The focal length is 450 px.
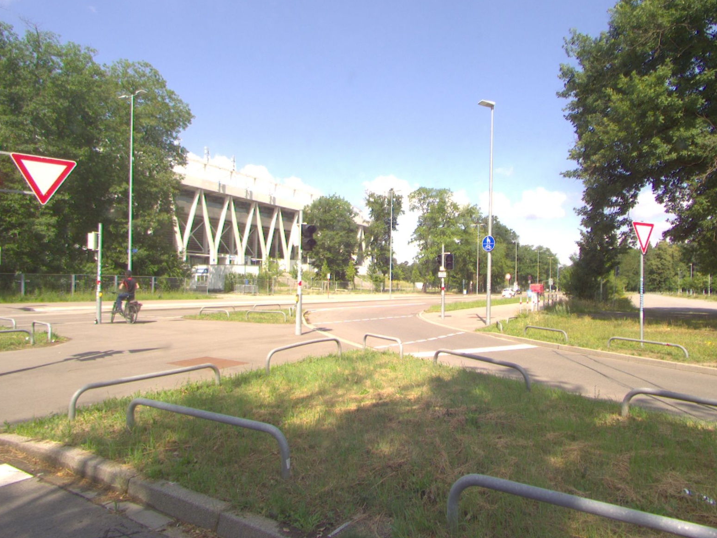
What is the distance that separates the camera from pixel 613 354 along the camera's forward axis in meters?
9.85

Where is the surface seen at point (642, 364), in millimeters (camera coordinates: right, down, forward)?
(6049, 1960, 9185)

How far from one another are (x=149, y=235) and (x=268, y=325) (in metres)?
39.8

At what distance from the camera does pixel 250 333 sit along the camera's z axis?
13.3 metres

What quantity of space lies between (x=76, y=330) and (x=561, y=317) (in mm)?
18125

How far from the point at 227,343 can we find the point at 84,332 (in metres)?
5.02

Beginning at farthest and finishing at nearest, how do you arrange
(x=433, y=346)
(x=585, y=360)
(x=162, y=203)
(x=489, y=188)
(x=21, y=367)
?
1. (x=162, y=203)
2. (x=489, y=188)
3. (x=433, y=346)
4. (x=585, y=360)
5. (x=21, y=367)

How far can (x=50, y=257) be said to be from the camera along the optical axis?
1566 inches

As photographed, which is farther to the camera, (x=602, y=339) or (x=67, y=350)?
(x=602, y=339)

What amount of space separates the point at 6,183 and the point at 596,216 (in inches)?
2062

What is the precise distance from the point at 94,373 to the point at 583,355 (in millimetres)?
9949

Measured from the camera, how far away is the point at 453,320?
20.4 meters

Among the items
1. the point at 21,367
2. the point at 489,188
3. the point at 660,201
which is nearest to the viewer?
the point at 21,367

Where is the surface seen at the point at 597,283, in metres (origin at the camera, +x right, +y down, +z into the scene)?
(17.80, 1.00, 32.45)

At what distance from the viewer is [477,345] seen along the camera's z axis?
11.9m

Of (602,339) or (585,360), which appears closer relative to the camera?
(585,360)

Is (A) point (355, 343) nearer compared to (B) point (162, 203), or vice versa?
(A) point (355, 343)

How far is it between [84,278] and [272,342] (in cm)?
3730

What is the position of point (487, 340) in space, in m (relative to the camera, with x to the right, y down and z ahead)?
(3.83, 2.05, 13.14)

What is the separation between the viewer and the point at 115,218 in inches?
1789

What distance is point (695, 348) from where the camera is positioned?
33.7 ft

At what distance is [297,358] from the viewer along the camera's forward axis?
9052 millimetres

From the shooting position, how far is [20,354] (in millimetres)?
9468
